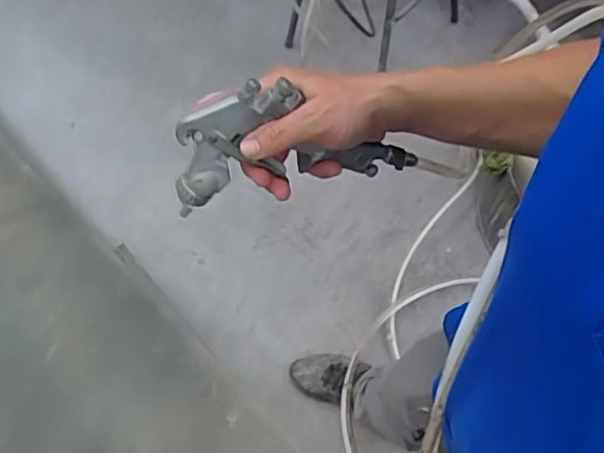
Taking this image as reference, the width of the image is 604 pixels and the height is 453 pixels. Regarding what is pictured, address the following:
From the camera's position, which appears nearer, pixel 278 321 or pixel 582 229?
pixel 582 229

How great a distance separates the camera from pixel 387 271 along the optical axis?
4.735ft

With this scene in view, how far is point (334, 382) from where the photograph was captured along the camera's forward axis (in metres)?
1.299

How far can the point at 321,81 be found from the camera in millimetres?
445

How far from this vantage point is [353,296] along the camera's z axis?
1.434 meters

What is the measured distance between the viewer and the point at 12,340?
94.3cm

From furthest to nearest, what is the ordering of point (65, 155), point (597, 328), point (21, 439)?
point (65, 155) > point (21, 439) > point (597, 328)

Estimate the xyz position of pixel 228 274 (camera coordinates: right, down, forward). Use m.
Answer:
(-0.176, 0.114, 1.462)

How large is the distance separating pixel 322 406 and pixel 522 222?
1.093 meters

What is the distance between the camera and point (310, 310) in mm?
1432

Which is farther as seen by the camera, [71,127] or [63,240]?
[71,127]

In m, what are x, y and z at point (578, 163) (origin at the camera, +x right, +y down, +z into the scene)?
(0.123, -0.028, 0.270)

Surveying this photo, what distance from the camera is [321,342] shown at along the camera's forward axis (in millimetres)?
1408

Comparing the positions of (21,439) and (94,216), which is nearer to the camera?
(21,439)

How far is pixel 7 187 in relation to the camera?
1126mm

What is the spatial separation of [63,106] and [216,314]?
0.728 meters

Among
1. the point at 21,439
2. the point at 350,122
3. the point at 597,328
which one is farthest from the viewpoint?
the point at 21,439

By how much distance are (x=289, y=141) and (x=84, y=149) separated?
1216 mm

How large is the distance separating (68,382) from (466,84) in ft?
2.502

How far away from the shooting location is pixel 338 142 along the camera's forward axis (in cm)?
44.9

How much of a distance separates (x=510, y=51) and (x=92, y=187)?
1.161 metres

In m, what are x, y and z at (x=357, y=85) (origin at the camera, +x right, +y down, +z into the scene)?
(0.041, -0.106, 0.455)

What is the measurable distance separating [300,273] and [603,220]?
4.063 feet
